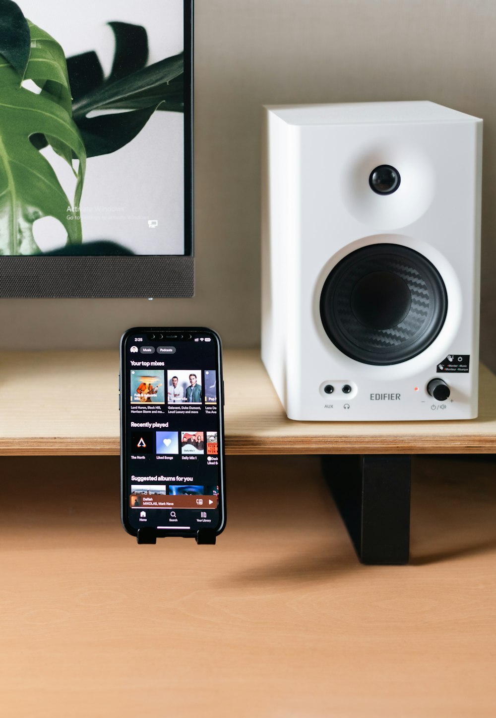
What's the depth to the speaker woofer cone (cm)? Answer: It's about 81.8 cm away.
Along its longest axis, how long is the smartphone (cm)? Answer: Somewhere around 15.5 cm.
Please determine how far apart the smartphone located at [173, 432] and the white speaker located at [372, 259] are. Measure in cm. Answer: ~19.6 cm
